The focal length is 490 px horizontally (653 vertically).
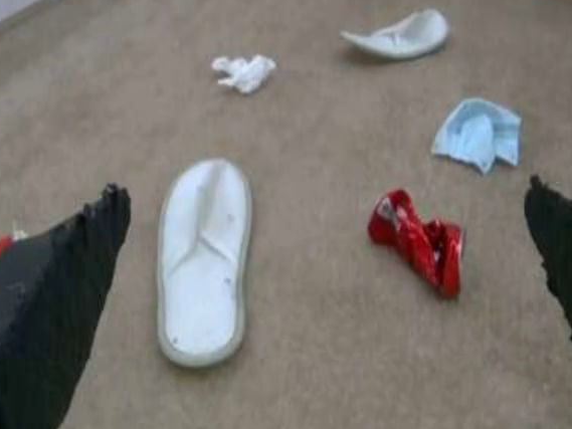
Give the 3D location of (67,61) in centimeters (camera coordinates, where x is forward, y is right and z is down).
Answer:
(92.4, -41.1, -21.7)

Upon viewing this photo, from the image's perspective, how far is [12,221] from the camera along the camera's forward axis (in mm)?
607

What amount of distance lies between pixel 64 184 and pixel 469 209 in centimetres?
53.7

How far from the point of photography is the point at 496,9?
1.16m

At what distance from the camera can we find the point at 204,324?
0.48 m

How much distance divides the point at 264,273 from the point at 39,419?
1.541ft

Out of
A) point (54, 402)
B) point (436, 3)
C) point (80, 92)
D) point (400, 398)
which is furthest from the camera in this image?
point (436, 3)

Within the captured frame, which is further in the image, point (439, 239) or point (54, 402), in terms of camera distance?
point (439, 239)

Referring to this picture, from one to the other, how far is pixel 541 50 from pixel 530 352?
68.5cm

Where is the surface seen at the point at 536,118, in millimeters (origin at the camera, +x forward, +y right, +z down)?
(801, 414, -120)

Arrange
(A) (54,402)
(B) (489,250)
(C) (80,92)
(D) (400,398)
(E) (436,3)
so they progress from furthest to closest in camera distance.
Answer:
(E) (436,3) > (C) (80,92) > (B) (489,250) > (D) (400,398) > (A) (54,402)

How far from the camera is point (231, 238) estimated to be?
0.56m

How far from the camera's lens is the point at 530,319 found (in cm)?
50.9

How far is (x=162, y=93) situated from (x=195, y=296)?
0.42m

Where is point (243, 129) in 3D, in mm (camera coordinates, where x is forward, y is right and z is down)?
(763, -65, -101)

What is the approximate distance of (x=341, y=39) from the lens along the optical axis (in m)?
1.01

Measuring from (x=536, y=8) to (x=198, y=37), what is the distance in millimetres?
803

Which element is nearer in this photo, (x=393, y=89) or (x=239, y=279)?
(x=239, y=279)

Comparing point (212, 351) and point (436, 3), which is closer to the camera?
point (212, 351)

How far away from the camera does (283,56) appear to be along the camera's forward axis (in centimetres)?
95.4

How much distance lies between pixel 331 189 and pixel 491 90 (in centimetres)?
39.4

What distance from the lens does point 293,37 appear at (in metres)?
1.02

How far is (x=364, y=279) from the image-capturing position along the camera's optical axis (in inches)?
21.51
